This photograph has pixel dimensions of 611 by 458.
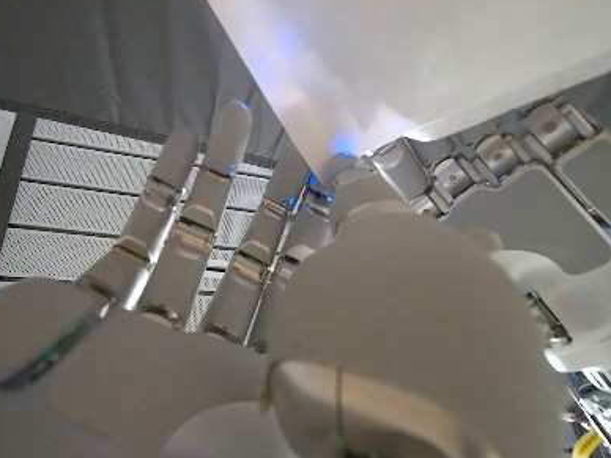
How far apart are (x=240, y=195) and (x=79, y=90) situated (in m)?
0.961

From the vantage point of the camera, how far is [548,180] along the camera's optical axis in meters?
0.186

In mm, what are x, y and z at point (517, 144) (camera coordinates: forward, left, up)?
(196, -100, 37)

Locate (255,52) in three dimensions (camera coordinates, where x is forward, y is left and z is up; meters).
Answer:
(0.129, 0.019, 0.058)

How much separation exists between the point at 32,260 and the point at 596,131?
1.456 metres

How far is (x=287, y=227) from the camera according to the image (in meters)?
0.139

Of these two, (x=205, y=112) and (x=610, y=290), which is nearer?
(x=610, y=290)

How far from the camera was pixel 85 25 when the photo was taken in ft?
1.806

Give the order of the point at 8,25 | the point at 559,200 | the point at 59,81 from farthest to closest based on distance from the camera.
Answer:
the point at 59,81 > the point at 8,25 > the point at 559,200

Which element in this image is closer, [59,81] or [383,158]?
[383,158]

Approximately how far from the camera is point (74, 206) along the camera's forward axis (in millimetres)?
1240

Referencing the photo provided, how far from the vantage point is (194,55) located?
0.619 metres

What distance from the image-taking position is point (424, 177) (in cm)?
20.7

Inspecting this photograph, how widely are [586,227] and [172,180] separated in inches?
7.29

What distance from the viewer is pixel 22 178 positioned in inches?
46.99

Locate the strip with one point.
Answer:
[487,36]

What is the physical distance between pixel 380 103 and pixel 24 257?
4.696 feet

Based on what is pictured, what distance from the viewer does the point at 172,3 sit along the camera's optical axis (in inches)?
21.46
